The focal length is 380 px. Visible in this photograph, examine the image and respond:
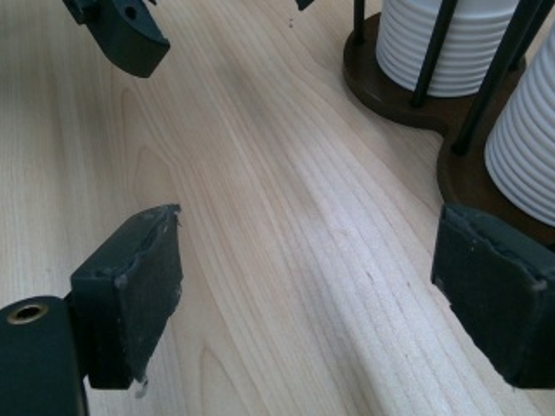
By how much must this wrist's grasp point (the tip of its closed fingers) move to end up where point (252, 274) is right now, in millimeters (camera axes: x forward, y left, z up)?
(67, 21, -25)

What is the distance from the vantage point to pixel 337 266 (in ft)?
0.58

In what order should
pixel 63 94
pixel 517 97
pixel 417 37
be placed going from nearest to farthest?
pixel 517 97, pixel 417 37, pixel 63 94

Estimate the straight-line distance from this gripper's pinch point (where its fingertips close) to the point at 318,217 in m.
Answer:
0.08

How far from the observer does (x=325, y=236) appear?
18.7 centimetres

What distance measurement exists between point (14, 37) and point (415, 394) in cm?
38.0

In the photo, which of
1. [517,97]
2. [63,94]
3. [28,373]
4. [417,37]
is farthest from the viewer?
[63,94]

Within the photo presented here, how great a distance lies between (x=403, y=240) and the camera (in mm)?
182

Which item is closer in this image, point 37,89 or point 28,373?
point 28,373

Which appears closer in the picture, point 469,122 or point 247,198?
point 469,122

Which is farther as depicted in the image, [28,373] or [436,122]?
[436,122]

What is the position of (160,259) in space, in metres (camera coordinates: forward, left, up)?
(0.086, 0.027, -0.012)

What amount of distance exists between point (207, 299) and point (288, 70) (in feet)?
0.53

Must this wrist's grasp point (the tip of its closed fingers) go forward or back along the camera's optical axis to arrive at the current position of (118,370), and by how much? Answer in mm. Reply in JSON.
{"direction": "back", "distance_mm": 43}

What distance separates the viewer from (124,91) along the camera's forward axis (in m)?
0.26

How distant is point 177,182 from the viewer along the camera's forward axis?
0.697ft

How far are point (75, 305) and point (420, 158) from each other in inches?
7.31

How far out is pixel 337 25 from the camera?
27.6cm

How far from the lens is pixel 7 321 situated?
63 mm

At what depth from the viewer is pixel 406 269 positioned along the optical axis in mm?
174

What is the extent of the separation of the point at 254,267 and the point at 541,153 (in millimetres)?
131

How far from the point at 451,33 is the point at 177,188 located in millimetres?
160

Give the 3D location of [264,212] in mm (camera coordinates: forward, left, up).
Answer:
(197, 7, -2)

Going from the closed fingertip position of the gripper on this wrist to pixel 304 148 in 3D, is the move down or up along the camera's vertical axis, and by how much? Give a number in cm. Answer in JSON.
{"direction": "up", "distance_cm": 4.1}

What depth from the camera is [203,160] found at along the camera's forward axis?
0.22m

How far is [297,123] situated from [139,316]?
0.573 ft

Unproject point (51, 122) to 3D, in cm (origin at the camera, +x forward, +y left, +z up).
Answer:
(24.9, 15.1, 5.7)
